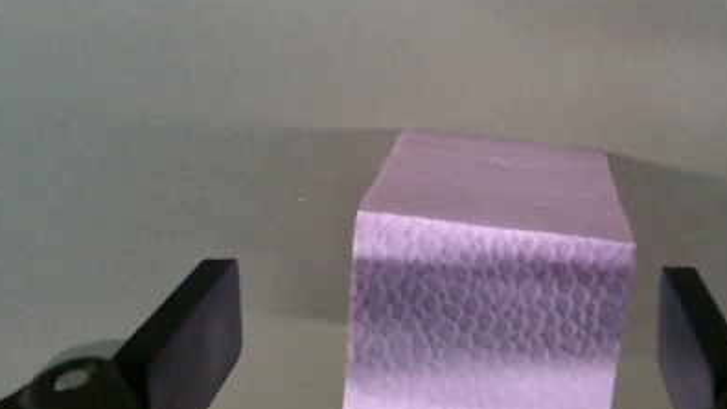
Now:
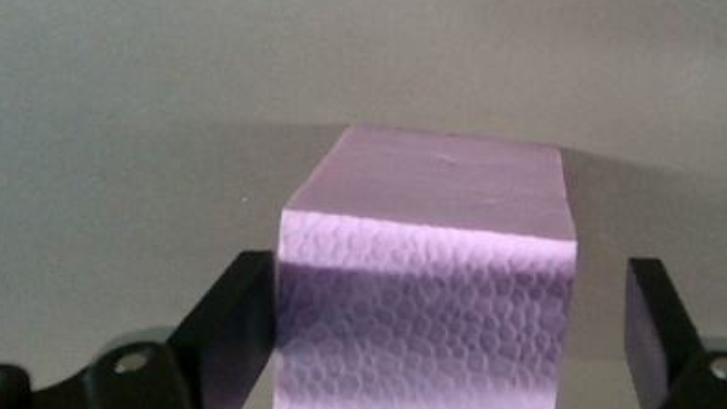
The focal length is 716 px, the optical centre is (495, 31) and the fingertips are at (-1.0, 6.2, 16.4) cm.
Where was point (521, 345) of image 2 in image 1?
[581, 341]
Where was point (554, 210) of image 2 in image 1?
[610, 213]
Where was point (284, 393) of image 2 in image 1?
[354, 383]
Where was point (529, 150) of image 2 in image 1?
[576, 155]
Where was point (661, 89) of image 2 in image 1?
[702, 97]
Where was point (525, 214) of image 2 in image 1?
[583, 217]
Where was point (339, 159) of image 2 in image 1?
[399, 162]
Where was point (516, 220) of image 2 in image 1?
[575, 222]
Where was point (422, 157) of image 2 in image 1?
[477, 161]
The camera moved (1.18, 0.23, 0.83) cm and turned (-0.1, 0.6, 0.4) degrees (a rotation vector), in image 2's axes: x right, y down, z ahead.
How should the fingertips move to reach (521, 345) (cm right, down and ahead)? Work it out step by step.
In image 1: (581, 341)
Lens distortion: small
Without the rotation = (581, 341) rotated by (0.1, -0.6, -0.4) degrees = (575, 339)
Parallax in x = 575 - 521 = 54 px
Pixels from centre = 575 - 495 = 80 px
Depth = (focal length * move right - pixels from centre * move ahead) / parallax = (716 * 1.18 - 80 * 0.83) / 54 = (844.88 - 66.4) / 54 = 778.48 / 54 = 14.4 cm
Right of the camera = (x - centre x) * depth / focal length = (521 - 495) * 14.4 / 716 = 0.5 cm
Down from the camera = (y - centre y) * depth / focal length = (345 - 31) * 14.4 / 716 = 6.3 cm
Offset = (right, down, depth) - fingertips = (0.5, 6.3, 14.4) - (-1.0, 6.2, 16.4) = (1.5, 0.1, -2.0) cm
If I closed now, would that point be between the fingertips? yes
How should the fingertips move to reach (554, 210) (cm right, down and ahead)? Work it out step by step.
In image 1: (610, 213)
Lens distortion: small
Without the rotation = (610, 213) rotated by (0.1, -0.6, -0.4) degrees = (604, 211)
Parallax in x = 604 - 554 = 50 px
Pixels from centre = 604 - 495 = 109 px
Depth = (focal length * move right - pixels from centre * move ahead) / parallax = (716 * 1.18 - 109 * 0.83) / 50 = (844.88 - 90.47) / 50 = 754.41 / 50 = 15.1 cm
Right of the camera = (x - centre x) * depth / focal length = (554 - 495) * 15.1 / 716 = 1.2 cm
Down from the camera = (y - centre y) * depth / focal length = (210 - 31) * 15.1 / 716 = 3.8 cm
Offset = (right, down, depth) - fingertips = (1.2, 3.8, 15.1) - (-1.0, 6.2, 16.4) = (2.2, -2.4, -1.3) cm
If I closed now, would that point be between the fingertips? no
